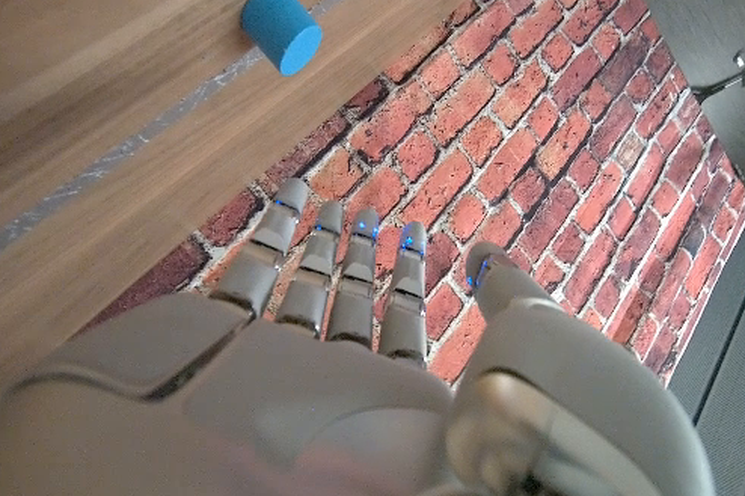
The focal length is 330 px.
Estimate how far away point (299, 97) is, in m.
0.38
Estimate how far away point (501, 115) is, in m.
0.65
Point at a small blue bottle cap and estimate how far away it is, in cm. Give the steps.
Position in the image: (279, 24)
Edges: (256, 46), (304, 7)
Size in pixels = sqrt((304 - 256)^2 + (46 - 7)^2) = 62 px
True size: about 3.8 cm
Depth = focal length * true size / size in pixels = 330 * 3.8 / 62 = 20.2 cm
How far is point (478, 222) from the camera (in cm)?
60.6
